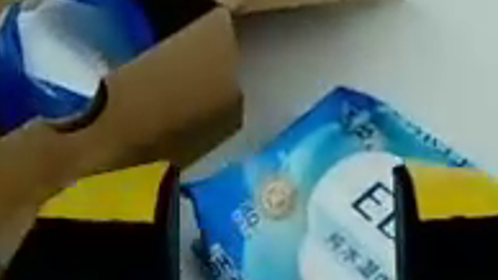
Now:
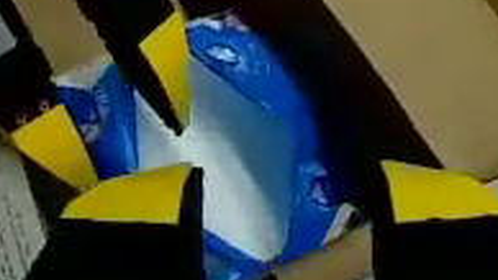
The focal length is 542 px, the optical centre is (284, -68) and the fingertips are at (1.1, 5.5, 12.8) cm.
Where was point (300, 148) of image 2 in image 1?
[140, 35]
